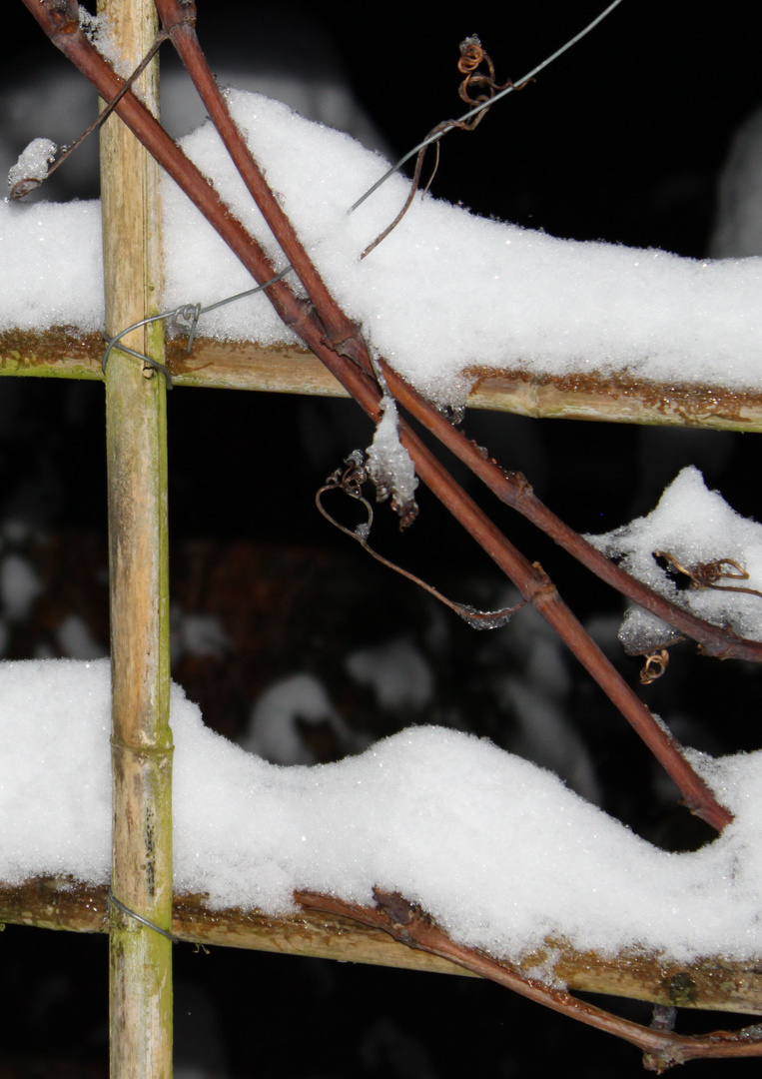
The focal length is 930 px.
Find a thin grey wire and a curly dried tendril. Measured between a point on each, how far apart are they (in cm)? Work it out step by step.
Thin grey wire: at (178, 319), depth: about 32.9 cm
Curly dried tendril: at (363, 530), depth: about 31.5 cm
Difference in the image plane: about 10.0 cm
Depth difference = 32.9 - 31.5 = 1.4 cm
Straight-line distance = sqrt(difference in the image plane^2 + depth difference^2) = sqrt(10.0^2 + 1.4^2) = 10.1 cm
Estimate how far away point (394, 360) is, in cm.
32.3
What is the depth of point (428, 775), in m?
0.343
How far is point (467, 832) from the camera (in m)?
0.335
